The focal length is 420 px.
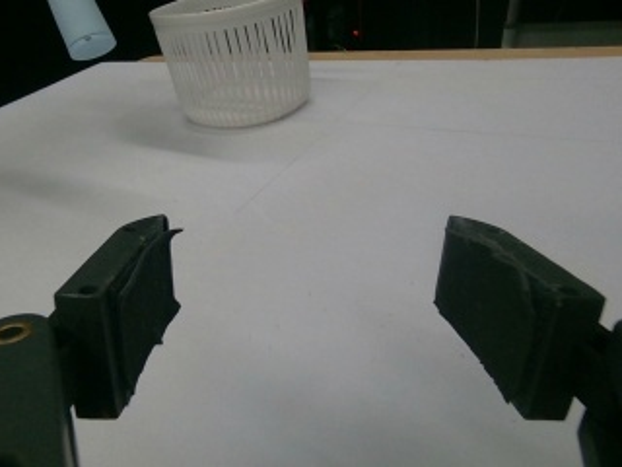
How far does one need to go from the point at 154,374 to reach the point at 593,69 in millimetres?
393

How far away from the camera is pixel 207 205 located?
26.8 centimetres

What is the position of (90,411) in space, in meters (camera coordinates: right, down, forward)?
(-0.038, 0.031, 0.070)

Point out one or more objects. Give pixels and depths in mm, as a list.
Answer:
- basket [236,59]: 318 mm

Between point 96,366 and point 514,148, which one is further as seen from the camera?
point 514,148

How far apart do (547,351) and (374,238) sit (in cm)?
14.9

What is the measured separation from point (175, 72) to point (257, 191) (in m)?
0.16

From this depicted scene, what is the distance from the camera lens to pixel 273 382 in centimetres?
16.1

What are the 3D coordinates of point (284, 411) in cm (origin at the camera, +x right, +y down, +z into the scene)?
(-1.0, 6.4, 15.1)

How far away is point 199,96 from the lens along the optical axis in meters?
0.35

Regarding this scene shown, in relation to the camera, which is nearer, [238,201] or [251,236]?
[251,236]

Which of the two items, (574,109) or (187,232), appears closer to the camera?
(187,232)

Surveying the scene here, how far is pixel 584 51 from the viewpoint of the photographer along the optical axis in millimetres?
409

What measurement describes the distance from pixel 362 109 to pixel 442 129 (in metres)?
0.07

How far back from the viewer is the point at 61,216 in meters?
0.28

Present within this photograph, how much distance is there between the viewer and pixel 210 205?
0.27 meters

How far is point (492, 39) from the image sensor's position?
1532 mm

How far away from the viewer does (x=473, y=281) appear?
0.297ft
